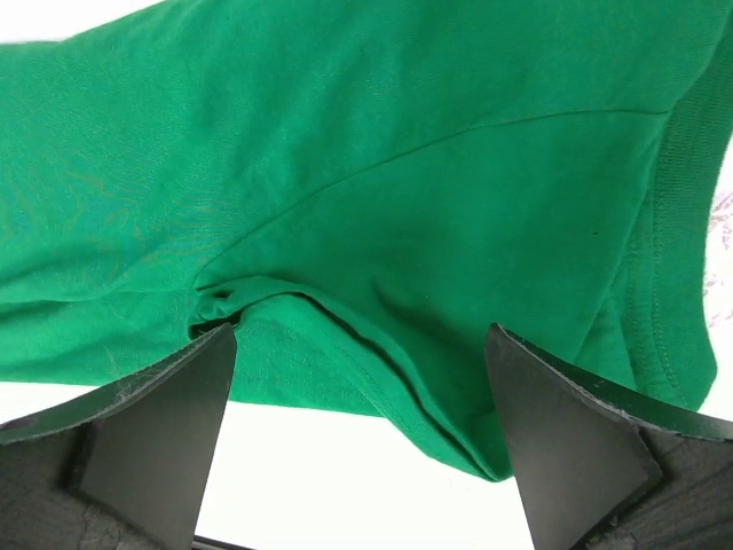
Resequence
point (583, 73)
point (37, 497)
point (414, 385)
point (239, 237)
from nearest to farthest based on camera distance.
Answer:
point (37, 497) < point (583, 73) < point (414, 385) < point (239, 237)

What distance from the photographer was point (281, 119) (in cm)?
16.0

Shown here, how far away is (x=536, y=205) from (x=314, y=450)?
165 mm

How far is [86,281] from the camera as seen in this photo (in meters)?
0.216

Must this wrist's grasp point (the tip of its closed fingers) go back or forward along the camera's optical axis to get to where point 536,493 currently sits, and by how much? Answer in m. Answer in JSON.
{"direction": "back", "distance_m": 0.042}

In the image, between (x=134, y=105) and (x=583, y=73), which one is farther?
(x=134, y=105)

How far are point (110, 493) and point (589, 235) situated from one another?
155mm

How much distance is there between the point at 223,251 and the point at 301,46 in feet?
0.283

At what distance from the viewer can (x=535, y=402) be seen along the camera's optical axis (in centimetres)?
10.7

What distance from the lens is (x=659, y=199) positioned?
5.88 inches

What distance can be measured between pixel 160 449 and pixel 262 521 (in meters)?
0.201

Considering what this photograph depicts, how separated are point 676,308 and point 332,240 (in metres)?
0.130

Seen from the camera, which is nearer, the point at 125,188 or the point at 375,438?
the point at 125,188

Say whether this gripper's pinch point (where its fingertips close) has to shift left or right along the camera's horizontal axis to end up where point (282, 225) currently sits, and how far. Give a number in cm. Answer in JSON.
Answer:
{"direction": "left", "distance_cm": 3.1}

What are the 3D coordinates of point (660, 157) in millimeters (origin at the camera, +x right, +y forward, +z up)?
(96, 144, 39)

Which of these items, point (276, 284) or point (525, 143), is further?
point (276, 284)

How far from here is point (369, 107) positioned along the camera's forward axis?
0.155 meters

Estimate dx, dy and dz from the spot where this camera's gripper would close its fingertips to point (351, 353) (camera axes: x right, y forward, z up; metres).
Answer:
(-0.003, 0.018, -0.008)

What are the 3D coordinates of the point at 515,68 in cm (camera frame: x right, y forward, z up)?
(4.8, 14.2, 6.6)

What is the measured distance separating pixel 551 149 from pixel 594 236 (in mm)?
34

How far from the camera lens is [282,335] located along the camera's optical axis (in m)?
0.205

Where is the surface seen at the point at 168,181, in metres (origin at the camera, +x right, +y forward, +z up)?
(-0.080, 0.181, 0.038)

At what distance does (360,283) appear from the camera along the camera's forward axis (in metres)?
0.175

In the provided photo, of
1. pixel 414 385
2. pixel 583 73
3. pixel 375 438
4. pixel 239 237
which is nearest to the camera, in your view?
pixel 583 73

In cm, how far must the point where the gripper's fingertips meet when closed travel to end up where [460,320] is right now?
4.5

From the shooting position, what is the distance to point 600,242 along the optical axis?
155mm

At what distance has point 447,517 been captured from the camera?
0.227 meters
